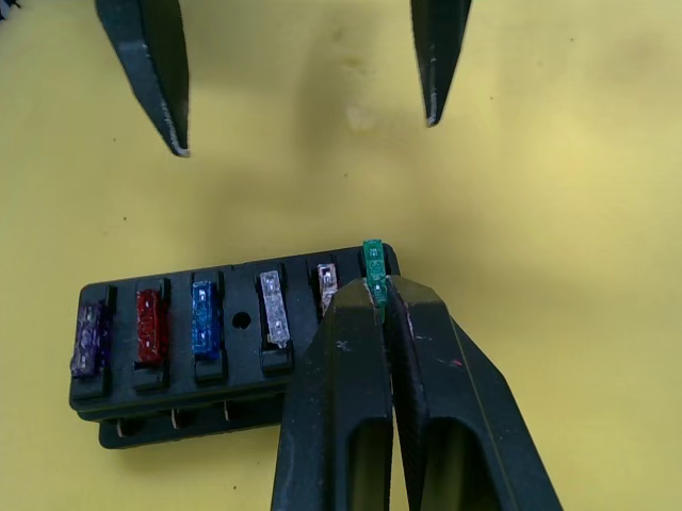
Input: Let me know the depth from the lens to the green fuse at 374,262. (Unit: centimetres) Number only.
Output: 10.7
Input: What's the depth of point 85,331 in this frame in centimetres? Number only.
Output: 10.8
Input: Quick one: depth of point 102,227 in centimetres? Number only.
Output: 15.1
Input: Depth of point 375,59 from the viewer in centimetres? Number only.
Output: 18.1
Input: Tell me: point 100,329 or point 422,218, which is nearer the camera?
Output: point 100,329
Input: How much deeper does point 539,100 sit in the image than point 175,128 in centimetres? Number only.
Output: 5.9
